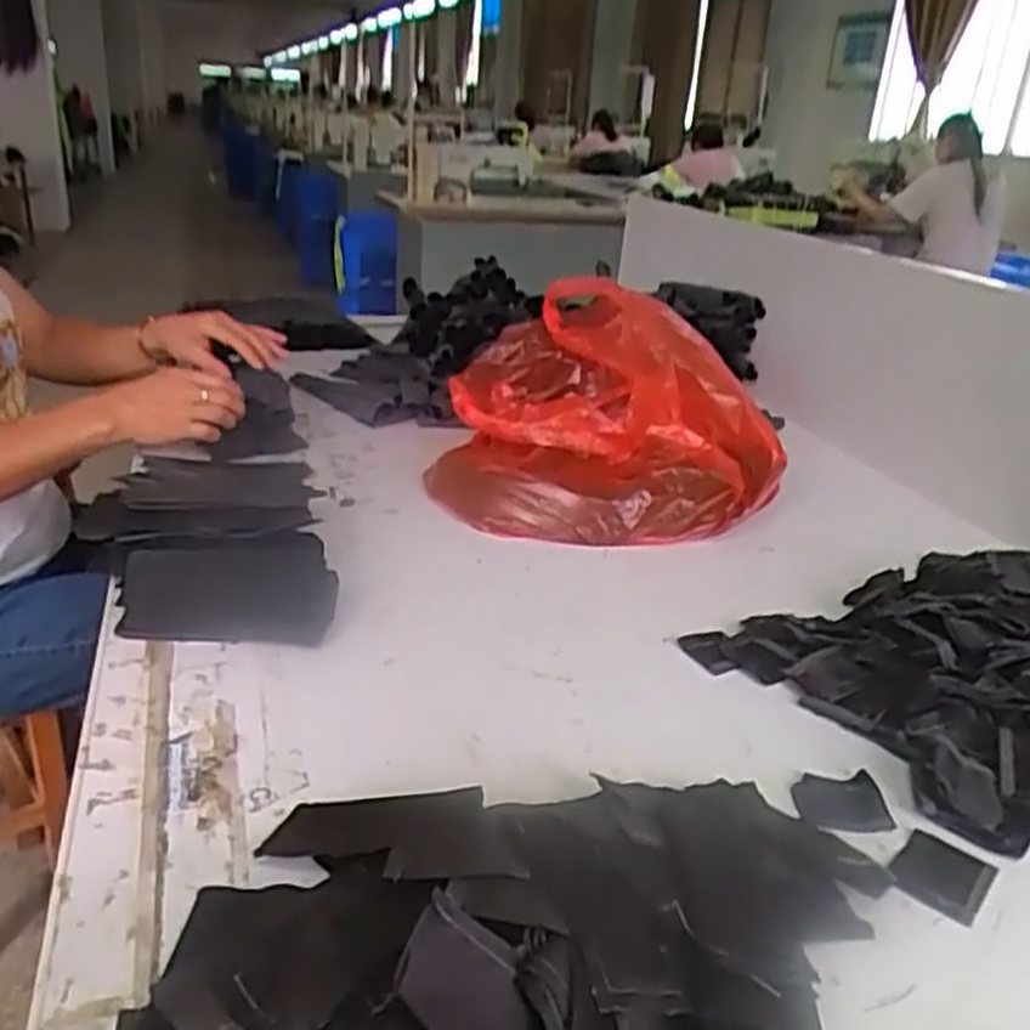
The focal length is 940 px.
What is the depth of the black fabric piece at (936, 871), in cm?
52.4
